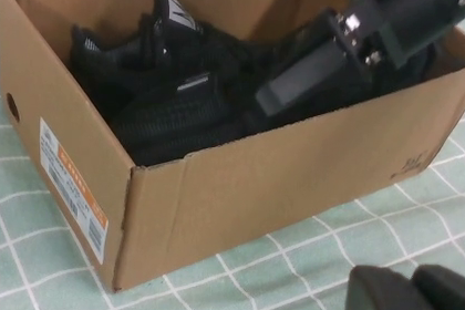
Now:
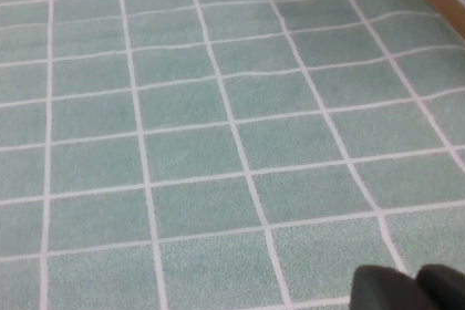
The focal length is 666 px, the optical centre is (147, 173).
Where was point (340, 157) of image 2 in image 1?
out of view
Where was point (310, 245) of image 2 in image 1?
out of view
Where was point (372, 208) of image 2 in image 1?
out of view
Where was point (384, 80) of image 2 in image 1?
[5, 268]
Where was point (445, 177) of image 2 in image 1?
out of view
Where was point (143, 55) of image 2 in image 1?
out of view
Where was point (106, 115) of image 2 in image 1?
out of view
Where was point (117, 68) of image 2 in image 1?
out of view
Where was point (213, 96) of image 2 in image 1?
out of view
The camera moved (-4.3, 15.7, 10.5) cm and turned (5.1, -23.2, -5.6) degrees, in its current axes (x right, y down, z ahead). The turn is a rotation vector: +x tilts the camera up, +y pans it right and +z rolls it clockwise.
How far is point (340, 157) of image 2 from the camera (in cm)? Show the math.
Same point in image 1: out of view, so can't triangulate
Depth ≈ 31.4 cm
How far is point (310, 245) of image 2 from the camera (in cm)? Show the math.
Same point in image 1: out of view, so can't triangulate
Depth ≈ 27.7 cm
